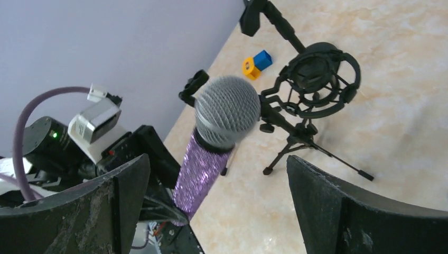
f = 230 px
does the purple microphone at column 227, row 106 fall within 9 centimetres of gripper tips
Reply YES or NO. YES.
